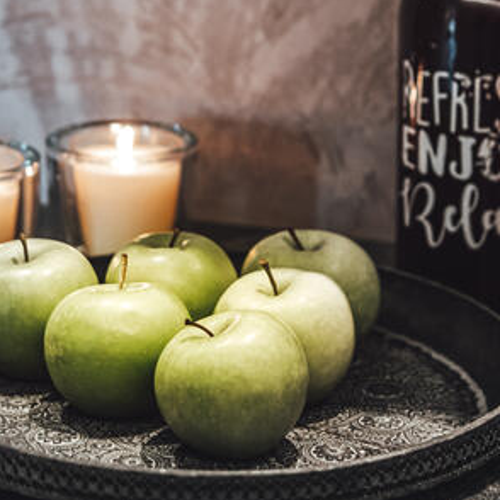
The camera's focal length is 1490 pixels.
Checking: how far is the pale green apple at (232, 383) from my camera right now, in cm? That's 71.6 centimetres.
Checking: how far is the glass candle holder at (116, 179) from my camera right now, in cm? That's 94.8 centimetres.
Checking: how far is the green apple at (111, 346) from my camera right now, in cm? That's 75.7 centimetres.
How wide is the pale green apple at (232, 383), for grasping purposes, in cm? Probably around 7.5 centimetres.
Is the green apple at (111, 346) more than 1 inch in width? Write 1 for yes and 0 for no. 1
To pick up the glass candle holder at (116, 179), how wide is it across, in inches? Just about 3.9 inches.
